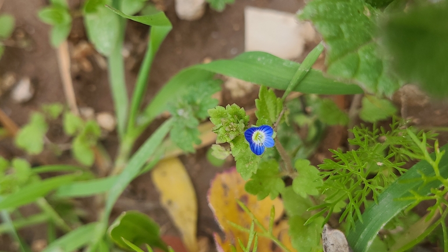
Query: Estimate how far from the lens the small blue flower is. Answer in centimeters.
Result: 13.0
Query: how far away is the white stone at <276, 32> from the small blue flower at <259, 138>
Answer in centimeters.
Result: 8.7
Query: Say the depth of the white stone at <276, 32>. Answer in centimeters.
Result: 20.2
